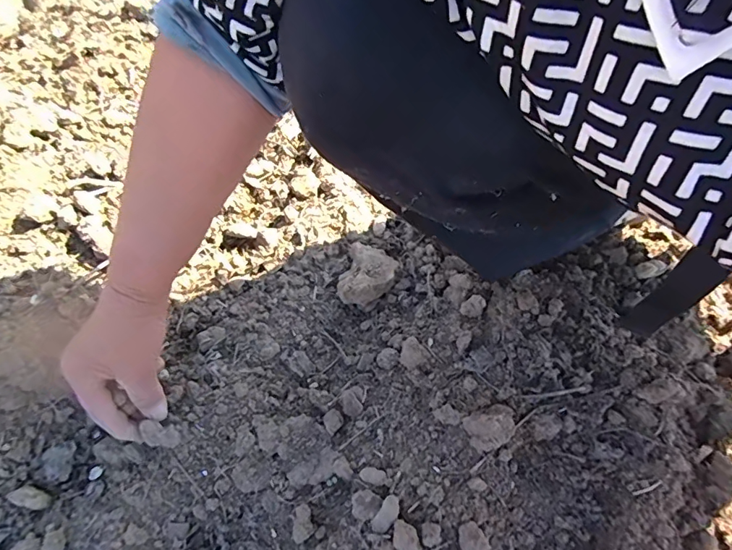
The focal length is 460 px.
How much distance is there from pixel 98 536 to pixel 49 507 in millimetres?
58

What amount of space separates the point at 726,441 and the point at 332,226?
1.502ft

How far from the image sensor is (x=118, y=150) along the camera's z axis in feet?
1.766

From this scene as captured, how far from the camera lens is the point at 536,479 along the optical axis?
423mm

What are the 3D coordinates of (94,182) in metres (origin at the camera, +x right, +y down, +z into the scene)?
(-0.294, -0.100, 0.502)

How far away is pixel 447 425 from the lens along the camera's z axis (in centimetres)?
42.8

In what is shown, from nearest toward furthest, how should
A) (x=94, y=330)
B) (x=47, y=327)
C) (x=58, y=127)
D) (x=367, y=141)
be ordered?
1. (x=367, y=141)
2. (x=94, y=330)
3. (x=47, y=327)
4. (x=58, y=127)

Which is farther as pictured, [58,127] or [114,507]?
[58,127]

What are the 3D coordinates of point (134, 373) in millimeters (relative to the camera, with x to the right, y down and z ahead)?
(-191, 81, 384)

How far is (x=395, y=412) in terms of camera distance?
446 millimetres

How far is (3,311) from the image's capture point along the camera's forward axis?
0.438 meters

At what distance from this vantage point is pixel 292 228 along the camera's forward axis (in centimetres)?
56.7

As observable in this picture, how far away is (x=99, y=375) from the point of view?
0.373 metres

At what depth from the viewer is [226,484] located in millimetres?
409

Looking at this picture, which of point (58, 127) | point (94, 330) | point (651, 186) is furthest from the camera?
point (58, 127)

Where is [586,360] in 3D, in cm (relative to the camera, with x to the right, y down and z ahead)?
(21.8, 8.4, 45.8)

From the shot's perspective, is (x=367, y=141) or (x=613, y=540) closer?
(x=367, y=141)

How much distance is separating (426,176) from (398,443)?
0.904ft

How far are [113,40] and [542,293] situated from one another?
24.19 inches

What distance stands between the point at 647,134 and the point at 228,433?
403mm

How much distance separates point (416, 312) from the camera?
519 millimetres

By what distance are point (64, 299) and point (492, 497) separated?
43.6 cm
